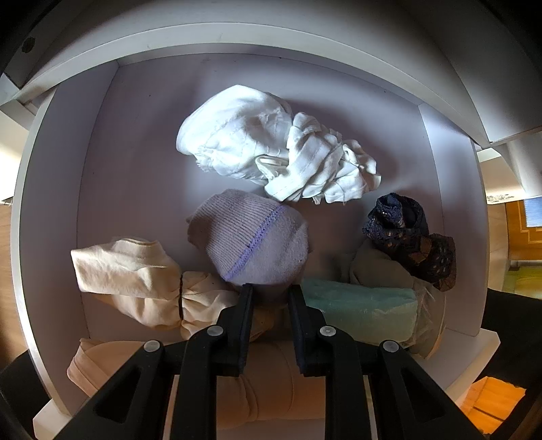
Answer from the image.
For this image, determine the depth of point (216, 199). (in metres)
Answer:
0.126 m
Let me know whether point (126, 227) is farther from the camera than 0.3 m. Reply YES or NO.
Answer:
NO
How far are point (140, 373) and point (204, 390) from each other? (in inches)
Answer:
1.2 in
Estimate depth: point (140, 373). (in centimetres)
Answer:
5.6 cm
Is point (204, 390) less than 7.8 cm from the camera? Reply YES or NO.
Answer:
YES
